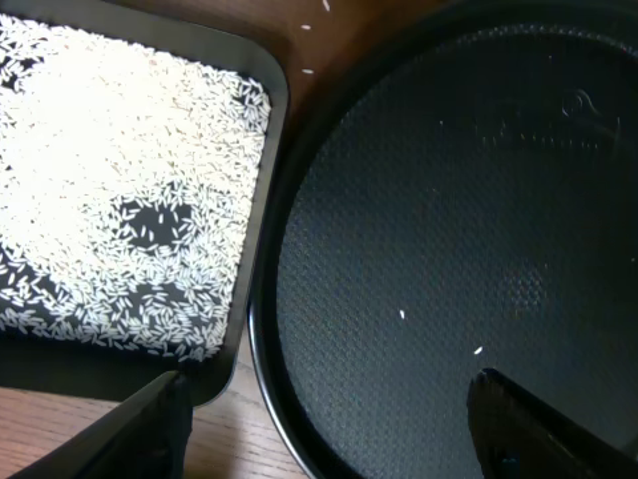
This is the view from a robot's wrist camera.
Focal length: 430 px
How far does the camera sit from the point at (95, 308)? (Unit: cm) About 24.8 cm.
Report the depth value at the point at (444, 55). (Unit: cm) About 25.1 cm.
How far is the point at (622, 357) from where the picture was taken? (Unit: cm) About 29.5 cm.
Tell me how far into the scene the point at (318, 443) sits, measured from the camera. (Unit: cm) About 27.3 cm.
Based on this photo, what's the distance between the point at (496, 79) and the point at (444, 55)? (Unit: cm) About 3.6 cm.
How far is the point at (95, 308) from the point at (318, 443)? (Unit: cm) About 15.8 cm.
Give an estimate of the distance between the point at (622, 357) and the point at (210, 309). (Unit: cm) About 28.4 cm.
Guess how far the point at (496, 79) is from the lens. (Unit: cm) About 25.7 cm.
